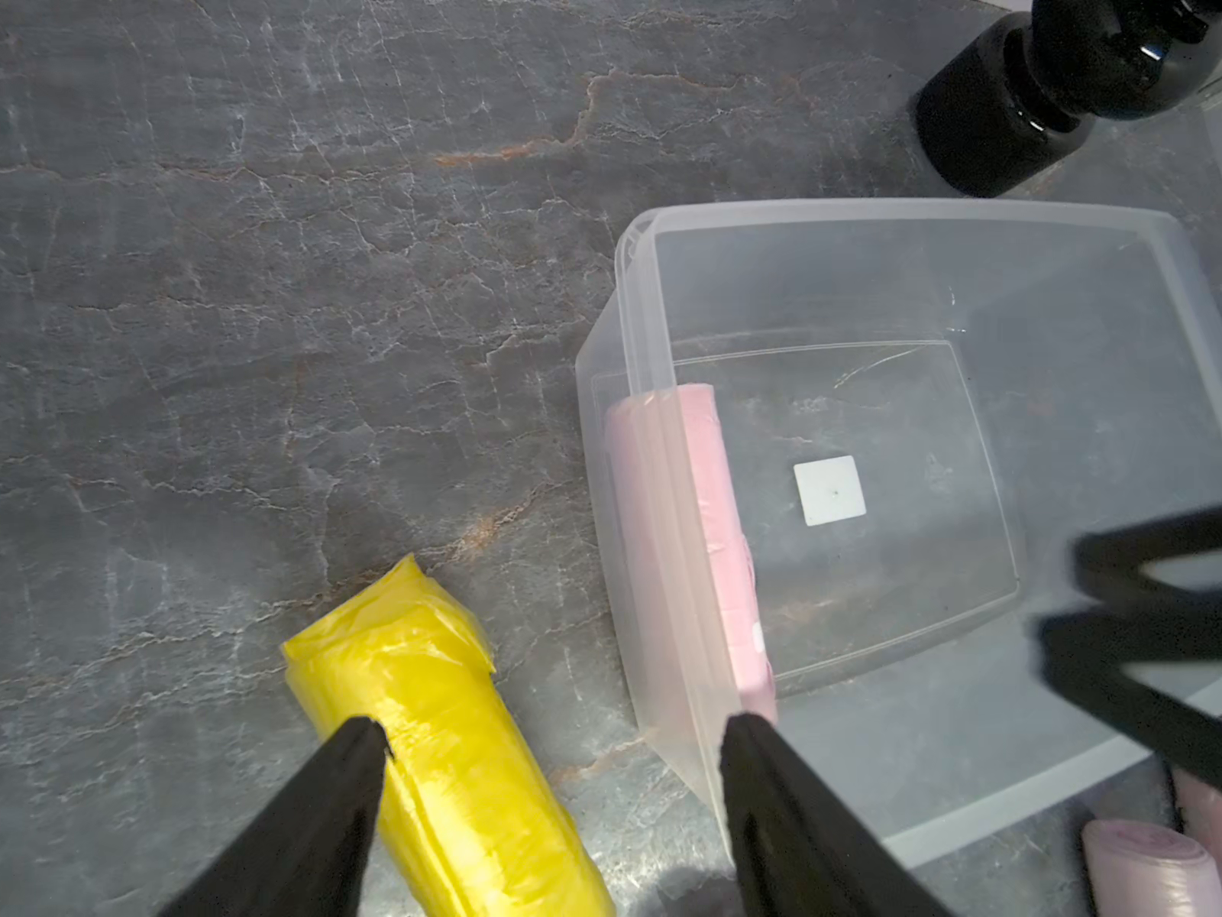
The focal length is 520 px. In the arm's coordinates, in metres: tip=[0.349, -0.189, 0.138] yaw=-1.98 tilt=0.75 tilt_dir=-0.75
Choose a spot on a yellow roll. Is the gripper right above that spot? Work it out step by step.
Yellow roll: at (439, 714)
Where the gripper would land: (470, 670)
Error right in the picture ~ -0.010 m
Error up in the picture ~ -0.011 m
Picture right, in the arm's axes = (cos(yaw), sin(yaw)) = (cos(-1.98), sin(-1.98)) = (-0.398, -0.917)
Picture up, in the arm's axes = (-sin(yaw), cos(yaw)) = (0.917, -0.398)
Move = error right * picture right + error up * picture up = -0.010 * (-0.398, -0.917) + (-0.011) * (0.917, -0.398) = (-0.006, 0.014) m
New position = tip + move = (0.349, -0.189) + (-0.006, 0.014) = (0.343, -0.175) m
Distance to move = sqrt((-0.006)**2 + 0.014**2) = 0.015 m
Lined up (within 0.02 m)? 0.015 < 0.02, so yes
